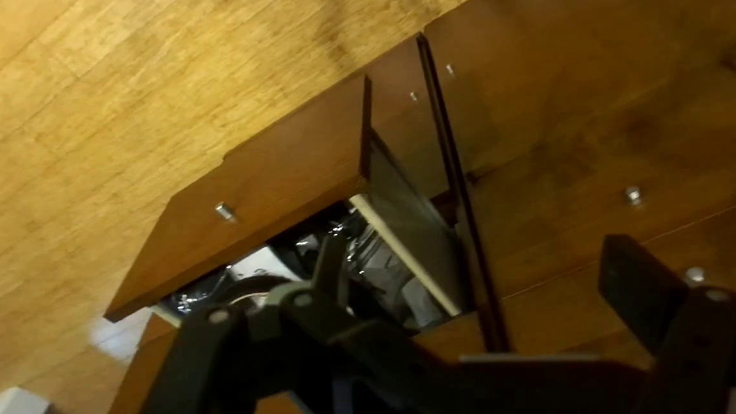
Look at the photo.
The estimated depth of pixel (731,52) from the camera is 556 millimeters.
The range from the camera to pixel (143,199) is 1719 millimeters.
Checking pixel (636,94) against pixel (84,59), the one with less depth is pixel (636,94).
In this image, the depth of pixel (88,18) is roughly 1330 millimeters.
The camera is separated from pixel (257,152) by 615 millimeters.
